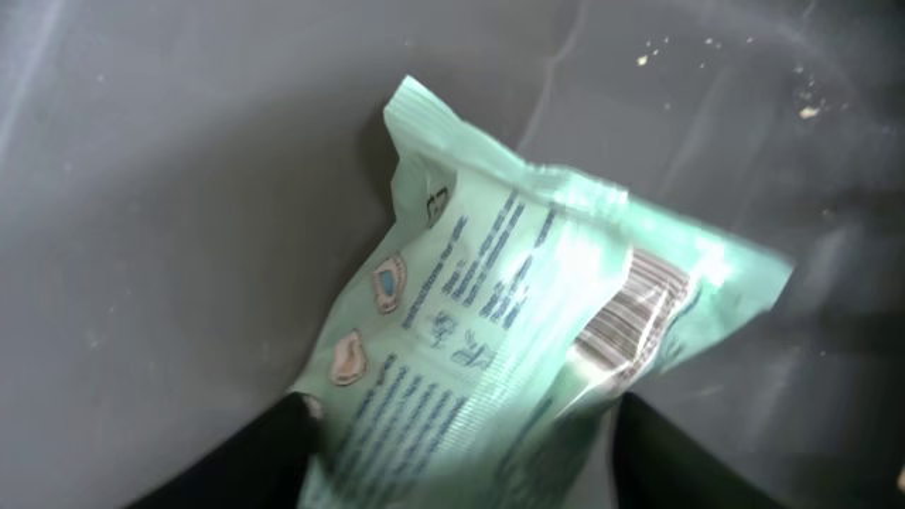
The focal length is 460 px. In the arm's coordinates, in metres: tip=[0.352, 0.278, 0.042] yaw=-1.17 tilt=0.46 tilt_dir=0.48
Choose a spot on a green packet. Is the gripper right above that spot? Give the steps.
Green packet: at (539, 289)
Going straight down, the gripper lands at: (450, 417)
Gap right in the picture ≈ 0.015 m
Gap up in the picture ≈ 0.028 m
Picture right, in the arm's axes = (cos(yaw), sin(yaw)) = (cos(-1.17), sin(-1.17)) = (0.390, -0.921)
Picture up, in the arm's axes = (-sin(yaw), cos(yaw)) = (0.921, 0.390)
Move = gap right × picture right + gap up × picture up = 0.015 × (0.390, -0.921) + 0.028 × (0.921, 0.390) = (0.032, -0.003) m
Target = tip + move = (0.352, 0.278) + (0.032, -0.003) = (0.384, 0.275) m
Length of the move = √(0.032² + (-0.003)²) = 0.032 m
Lined up (within 0.02 m)? 0.032 ≥ 0.02, so no
